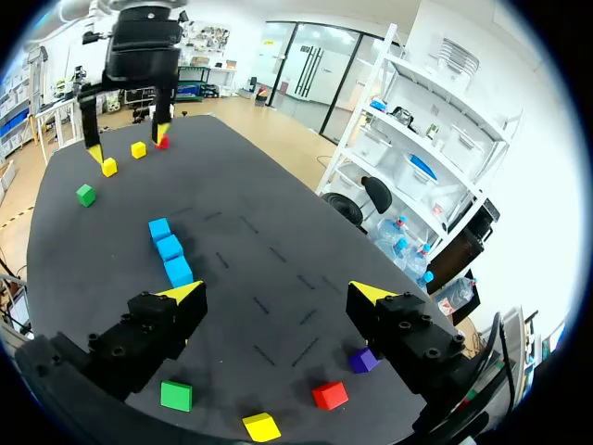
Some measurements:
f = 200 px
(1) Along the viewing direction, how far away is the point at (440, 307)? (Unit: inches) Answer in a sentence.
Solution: Seen from the camera, the point at (440, 307) lies at a depth of 43.8 inches.
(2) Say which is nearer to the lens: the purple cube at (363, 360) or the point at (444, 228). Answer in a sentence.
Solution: Between the purple cube at (363, 360) and the point at (444, 228), the one more in the foreground is the purple cube at (363, 360).
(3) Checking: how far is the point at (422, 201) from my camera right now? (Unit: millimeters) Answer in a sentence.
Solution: The camera sees the point at (422, 201) at a depth of 1295 millimeters.
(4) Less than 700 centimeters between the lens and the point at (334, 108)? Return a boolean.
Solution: True
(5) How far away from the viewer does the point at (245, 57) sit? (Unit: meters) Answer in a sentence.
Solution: The point at (245, 57) sits 3.082 meters from the camera.
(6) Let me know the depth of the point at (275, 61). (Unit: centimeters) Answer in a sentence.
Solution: Seen from the camera, the point at (275, 61) lies at a depth of 302.6 centimeters.
